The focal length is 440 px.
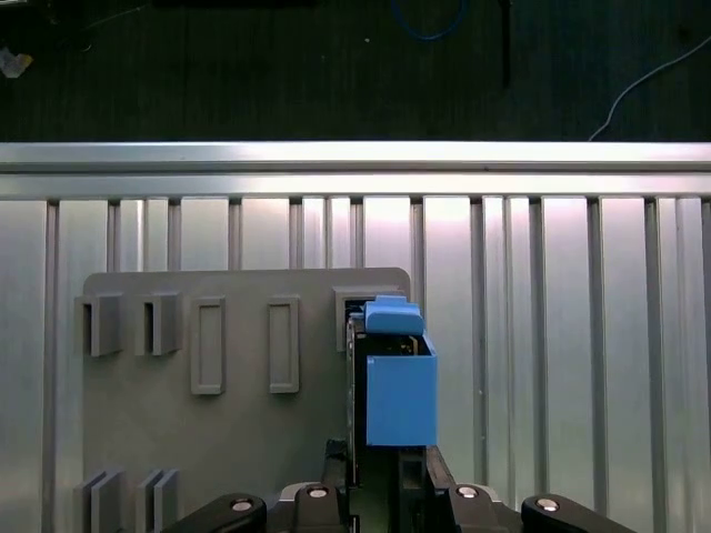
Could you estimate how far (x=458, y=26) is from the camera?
1142mm

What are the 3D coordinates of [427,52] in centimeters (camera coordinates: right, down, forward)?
(18.5, -57.2, 113.7)

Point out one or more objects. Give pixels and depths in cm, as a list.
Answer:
- slatted worktop (557, 332): 28.8 cm
- disk (397, 390): 12.5 cm
- grey fixture plate (223, 443): 27.2 cm

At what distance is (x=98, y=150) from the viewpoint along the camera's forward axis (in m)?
0.283

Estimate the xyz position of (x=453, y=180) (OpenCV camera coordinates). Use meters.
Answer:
(0.064, -0.060, 0.289)

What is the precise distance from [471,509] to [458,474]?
0.206 meters

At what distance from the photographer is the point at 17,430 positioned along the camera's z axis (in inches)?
10.83

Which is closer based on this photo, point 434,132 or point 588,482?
point 588,482

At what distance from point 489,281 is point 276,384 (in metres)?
0.151

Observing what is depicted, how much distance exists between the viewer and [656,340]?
29.0cm

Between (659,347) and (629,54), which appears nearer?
(659,347)

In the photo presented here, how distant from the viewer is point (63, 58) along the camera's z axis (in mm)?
1118

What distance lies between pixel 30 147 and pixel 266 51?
3.215 feet

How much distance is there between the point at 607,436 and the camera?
0.942 feet

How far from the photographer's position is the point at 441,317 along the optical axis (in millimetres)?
285

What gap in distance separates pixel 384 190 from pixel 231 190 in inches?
3.91

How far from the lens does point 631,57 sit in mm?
1156

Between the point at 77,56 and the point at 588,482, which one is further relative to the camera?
the point at 77,56
